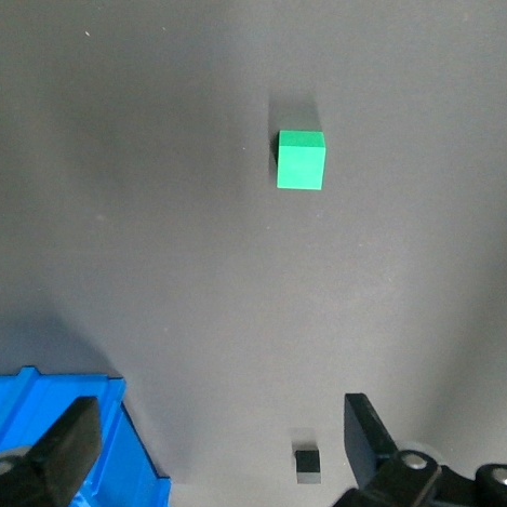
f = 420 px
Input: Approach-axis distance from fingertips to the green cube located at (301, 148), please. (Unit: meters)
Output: 0.165 meters
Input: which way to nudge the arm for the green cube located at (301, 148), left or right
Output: right
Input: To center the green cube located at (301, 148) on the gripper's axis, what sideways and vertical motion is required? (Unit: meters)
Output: 0.049 meters to the right, 0.136 meters up
